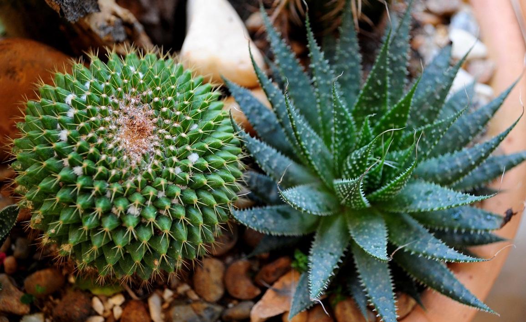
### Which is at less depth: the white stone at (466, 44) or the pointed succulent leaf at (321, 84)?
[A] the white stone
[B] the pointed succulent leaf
B

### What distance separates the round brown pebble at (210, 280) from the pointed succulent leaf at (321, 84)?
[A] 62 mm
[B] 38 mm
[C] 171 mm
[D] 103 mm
D

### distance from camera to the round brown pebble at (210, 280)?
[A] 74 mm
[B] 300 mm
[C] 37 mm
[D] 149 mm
B

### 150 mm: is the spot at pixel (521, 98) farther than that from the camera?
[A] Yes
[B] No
A

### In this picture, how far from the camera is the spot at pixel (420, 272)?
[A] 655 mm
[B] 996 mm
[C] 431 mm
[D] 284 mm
D

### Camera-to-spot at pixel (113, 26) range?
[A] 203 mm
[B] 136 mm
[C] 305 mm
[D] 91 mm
C

